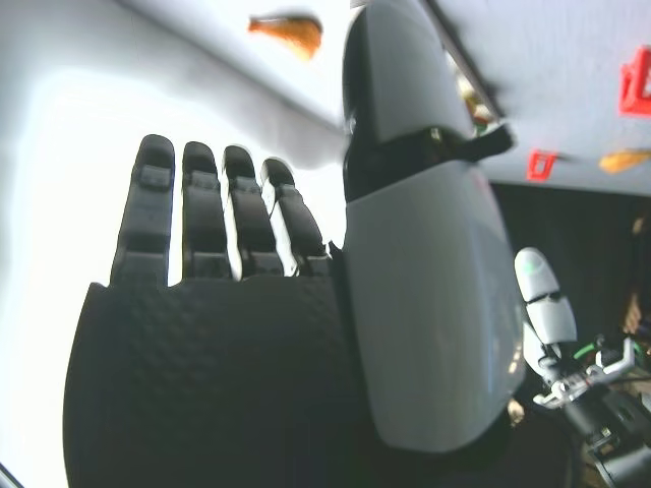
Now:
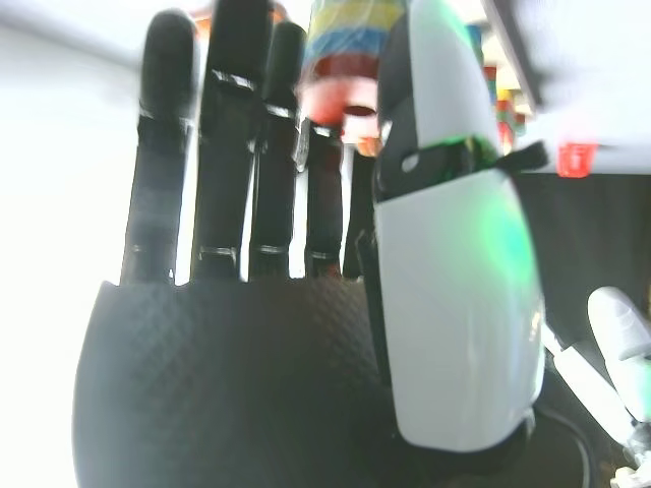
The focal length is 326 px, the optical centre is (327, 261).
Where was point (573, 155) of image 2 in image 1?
[539, 162]
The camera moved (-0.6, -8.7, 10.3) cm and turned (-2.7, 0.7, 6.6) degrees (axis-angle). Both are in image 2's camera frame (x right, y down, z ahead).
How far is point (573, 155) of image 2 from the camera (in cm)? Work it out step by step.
Same point in image 1: (539, 162)
Lens distortion: too large to triangulate
Depth ~ 42.2 cm
